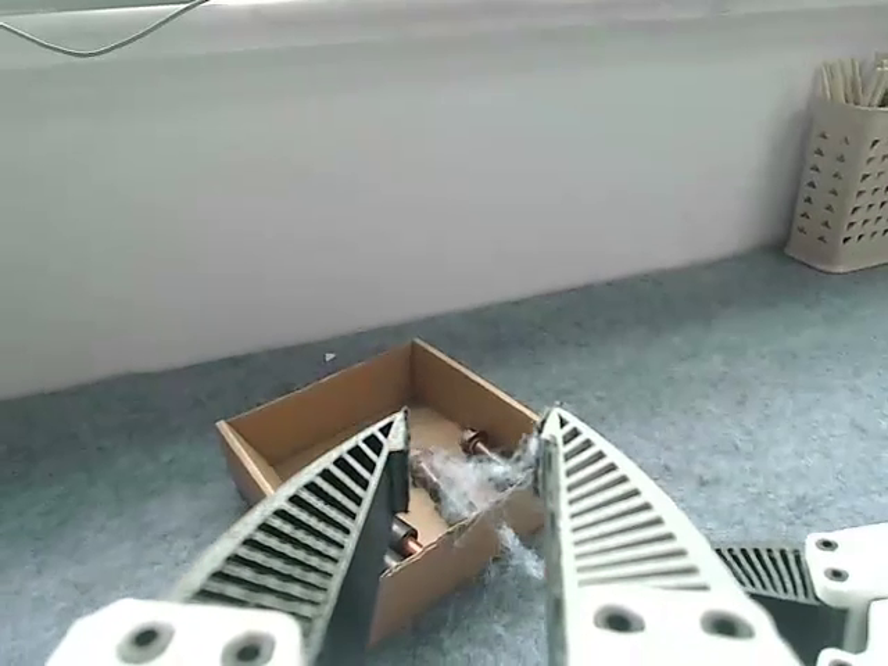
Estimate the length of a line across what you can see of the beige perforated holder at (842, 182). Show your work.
Physical size ≈ 15.8 cm
Edge pixels: (833, 273), (859, 107)
Size in pixels = √((859 − 833)² + (273 − 107)²) = 168 px
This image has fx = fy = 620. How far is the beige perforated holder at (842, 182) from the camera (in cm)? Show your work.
Distance = focal length × physical size / size in pixels = 620 × 15.8 / 168 = 58.3 cm
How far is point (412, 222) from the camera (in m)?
0.536
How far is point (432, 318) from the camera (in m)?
0.584
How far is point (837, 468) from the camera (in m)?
0.398
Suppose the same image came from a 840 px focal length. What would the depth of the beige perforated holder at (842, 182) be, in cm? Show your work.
Distance = focal length × physical size / size in pixels = 840 × 15.8 / 168 = 79.0 cm
